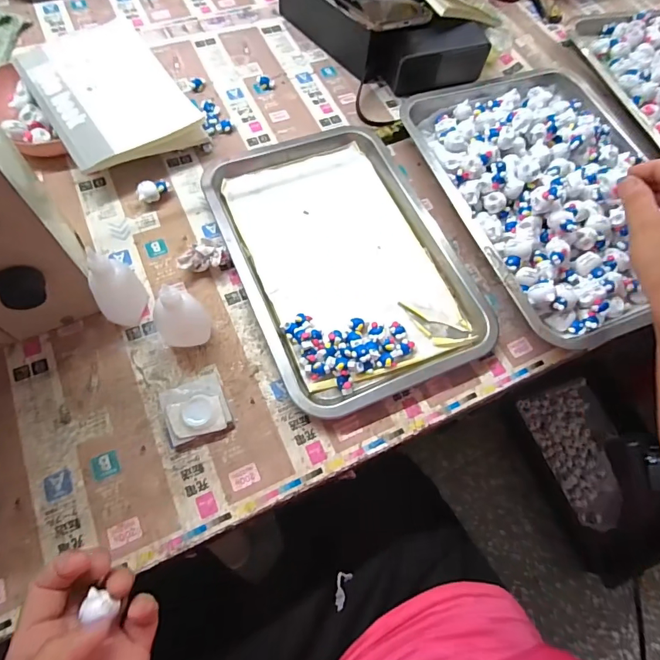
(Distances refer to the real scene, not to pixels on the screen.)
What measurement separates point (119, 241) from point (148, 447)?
0.712 feet

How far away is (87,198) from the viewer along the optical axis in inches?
18.22

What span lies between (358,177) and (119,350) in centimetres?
31.8

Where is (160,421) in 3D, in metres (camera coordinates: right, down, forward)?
(-0.145, 0.078, 0.366)

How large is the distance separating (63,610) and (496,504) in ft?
3.41

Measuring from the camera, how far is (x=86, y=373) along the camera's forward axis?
379 mm

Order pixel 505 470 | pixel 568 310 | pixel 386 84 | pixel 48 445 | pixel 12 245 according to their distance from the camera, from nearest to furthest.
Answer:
pixel 12 245
pixel 48 445
pixel 568 310
pixel 386 84
pixel 505 470

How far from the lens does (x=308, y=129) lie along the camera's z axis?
0.54m

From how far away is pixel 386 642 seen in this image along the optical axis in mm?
379

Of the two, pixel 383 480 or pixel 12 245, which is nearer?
pixel 12 245

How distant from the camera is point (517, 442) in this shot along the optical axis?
1093 millimetres

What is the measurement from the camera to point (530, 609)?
100.7 cm

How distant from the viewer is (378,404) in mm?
386

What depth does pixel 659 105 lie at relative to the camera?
1.742 feet

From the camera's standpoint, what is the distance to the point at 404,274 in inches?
17.67

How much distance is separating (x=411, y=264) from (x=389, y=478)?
259 millimetres

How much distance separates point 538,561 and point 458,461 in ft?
0.95

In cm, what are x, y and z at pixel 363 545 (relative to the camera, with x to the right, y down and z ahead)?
(3.7, 23.9, 47.4)

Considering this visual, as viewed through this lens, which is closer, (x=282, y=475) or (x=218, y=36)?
(x=282, y=475)

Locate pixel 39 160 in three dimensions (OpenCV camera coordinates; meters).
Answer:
(-0.326, -0.190, 0.479)

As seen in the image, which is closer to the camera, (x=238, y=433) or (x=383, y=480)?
(x=238, y=433)

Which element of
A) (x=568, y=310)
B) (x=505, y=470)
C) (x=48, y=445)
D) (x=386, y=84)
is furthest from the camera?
(x=505, y=470)

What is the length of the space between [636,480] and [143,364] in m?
0.45
